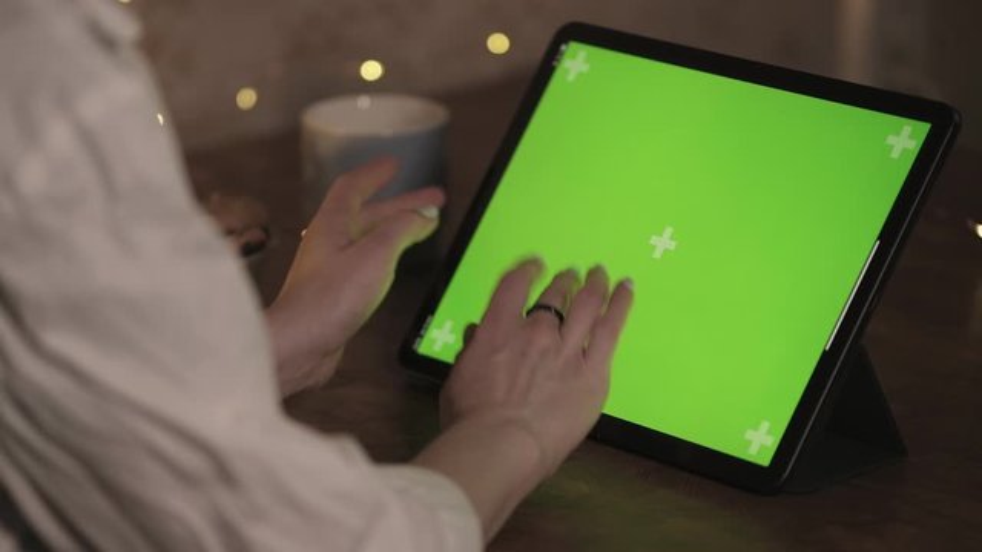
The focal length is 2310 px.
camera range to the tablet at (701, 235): 1.27 m
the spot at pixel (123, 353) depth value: 0.91 m
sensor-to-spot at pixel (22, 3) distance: 0.90 m
